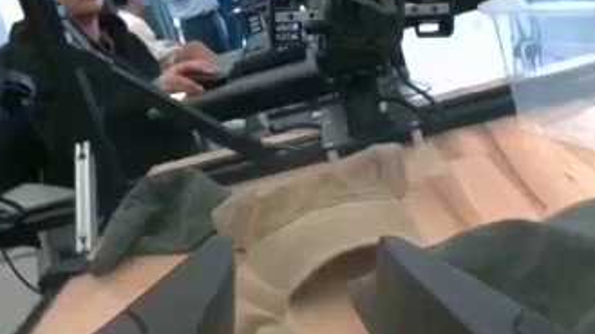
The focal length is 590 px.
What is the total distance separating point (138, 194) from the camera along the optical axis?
67.1 centimetres

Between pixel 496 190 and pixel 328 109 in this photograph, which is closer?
pixel 496 190

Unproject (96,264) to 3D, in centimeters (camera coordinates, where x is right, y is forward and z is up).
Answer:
(-21.7, 62.2, -10.5)

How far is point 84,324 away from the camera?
0.527 m

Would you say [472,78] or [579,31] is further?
[472,78]

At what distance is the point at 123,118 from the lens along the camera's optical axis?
0.797 m

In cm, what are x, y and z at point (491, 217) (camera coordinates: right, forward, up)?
(16.5, 51.7, -4.3)

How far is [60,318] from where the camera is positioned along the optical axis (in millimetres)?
552

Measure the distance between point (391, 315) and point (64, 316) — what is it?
0.525 meters

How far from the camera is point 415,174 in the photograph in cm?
65.2

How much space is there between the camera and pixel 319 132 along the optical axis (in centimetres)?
82.7

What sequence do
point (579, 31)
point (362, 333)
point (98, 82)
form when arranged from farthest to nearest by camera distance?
point (98, 82), point (579, 31), point (362, 333)

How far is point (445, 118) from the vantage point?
759mm

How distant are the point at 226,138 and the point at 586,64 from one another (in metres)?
0.423

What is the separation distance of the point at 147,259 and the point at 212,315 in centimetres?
57.8

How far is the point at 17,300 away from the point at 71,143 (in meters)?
0.233

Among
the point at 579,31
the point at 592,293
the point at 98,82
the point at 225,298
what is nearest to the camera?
the point at 225,298

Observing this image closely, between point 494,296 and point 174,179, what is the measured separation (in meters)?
0.622

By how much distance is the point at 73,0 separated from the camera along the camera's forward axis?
1301mm

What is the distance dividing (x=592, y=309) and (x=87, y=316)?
0.419 meters

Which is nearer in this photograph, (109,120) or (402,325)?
(402,325)

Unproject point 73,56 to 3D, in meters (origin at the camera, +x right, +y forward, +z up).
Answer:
(-0.285, 0.727, 0.140)

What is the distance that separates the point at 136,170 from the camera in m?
0.839
